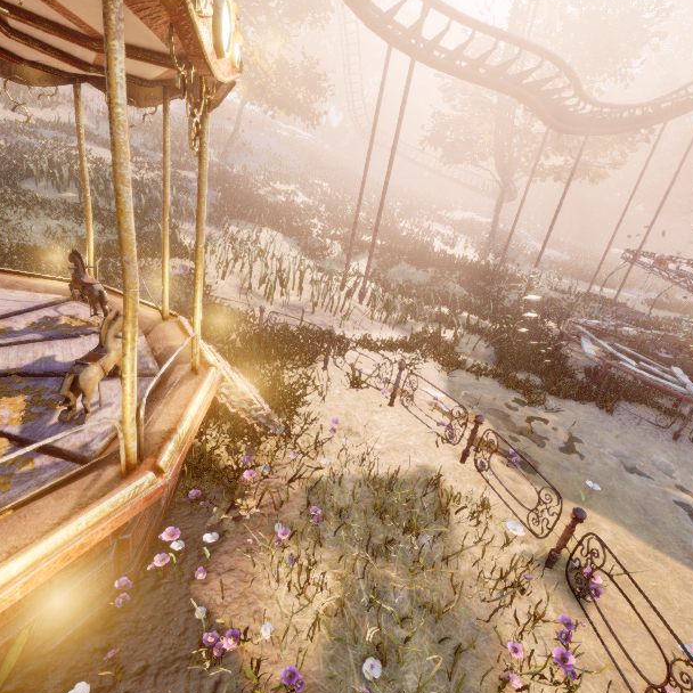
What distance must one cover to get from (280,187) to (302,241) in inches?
589

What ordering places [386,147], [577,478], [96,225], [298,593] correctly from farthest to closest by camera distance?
[386,147], [96,225], [577,478], [298,593]

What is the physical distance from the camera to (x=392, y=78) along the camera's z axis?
239ft

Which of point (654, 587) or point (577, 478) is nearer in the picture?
point (654, 587)

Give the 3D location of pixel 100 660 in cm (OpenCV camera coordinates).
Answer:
(-219, 280, 319)

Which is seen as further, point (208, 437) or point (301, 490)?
point (208, 437)

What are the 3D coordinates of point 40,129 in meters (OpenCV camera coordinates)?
(-21.59, -15.28, 25.80)

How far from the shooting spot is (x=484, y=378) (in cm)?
1042

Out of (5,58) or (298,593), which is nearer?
(298,593)

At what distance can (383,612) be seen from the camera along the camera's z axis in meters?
3.97

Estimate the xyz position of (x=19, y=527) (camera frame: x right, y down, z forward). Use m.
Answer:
(-2.26, 1.25, 2.49)

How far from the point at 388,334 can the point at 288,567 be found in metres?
9.14

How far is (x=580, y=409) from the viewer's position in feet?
32.1

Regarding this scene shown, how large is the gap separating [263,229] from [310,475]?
19.2 m

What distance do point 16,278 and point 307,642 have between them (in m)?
7.74

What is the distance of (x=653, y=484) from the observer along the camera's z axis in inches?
280

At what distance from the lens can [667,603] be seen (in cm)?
462

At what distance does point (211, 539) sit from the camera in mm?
4276

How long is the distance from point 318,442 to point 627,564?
191 inches

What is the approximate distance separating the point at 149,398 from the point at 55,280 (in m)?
4.60

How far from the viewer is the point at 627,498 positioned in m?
6.53

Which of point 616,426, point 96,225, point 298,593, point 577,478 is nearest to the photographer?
point 298,593

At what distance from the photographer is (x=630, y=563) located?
514 cm
